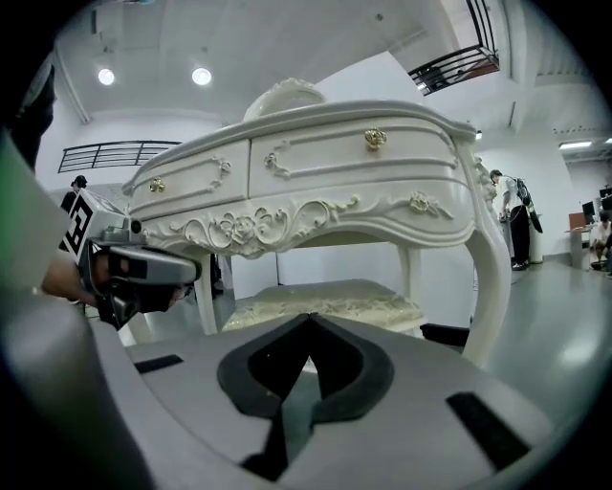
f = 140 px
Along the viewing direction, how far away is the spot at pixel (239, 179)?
21.1 cm
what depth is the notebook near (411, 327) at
There isn't a notebook in this view.
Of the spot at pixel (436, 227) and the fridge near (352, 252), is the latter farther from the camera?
The camera can't see the fridge from here.
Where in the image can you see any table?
(335, 162)
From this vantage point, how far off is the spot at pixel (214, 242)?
20.6 cm
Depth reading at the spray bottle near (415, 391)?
This photo doesn't show any spray bottle.
